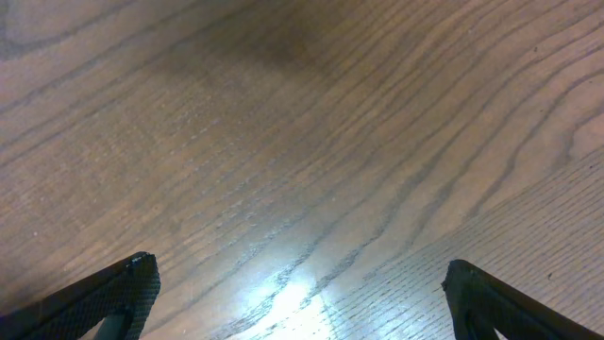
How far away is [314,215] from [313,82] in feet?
0.284

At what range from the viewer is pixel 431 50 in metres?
0.191

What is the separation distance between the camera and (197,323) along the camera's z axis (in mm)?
214

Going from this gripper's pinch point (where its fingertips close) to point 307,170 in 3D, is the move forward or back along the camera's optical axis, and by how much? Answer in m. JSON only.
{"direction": "forward", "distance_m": 0.106}

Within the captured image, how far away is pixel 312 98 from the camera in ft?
0.642

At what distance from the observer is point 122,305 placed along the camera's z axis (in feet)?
0.260

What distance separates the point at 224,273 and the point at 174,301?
1.64 inches

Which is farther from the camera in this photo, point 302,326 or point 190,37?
point 302,326

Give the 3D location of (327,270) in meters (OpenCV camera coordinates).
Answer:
(0.019, 0.069, 0.209)

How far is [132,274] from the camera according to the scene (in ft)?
0.279

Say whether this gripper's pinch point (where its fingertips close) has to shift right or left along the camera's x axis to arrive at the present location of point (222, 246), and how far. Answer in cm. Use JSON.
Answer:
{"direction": "left", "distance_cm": 5.2}

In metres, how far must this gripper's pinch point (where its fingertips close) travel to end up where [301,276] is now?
0.121

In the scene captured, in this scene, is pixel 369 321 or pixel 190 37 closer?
pixel 190 37

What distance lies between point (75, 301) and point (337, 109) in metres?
0.163

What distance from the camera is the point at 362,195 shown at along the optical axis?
0.202m

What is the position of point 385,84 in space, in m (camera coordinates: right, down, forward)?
(0.055, -0.053, 0.194)

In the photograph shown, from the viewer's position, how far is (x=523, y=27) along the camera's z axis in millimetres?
189

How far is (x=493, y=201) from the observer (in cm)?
20.2

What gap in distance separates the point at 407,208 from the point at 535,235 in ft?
0.294

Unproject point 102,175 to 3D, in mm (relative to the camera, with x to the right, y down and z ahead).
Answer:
(-131, 4, 202)

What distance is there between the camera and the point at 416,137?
19.8cm

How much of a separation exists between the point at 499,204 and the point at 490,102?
67 millimetres

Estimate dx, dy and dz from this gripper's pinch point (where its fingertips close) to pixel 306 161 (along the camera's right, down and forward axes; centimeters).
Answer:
(0.5, -3.9, 10.5)

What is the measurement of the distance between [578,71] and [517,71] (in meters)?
0.038
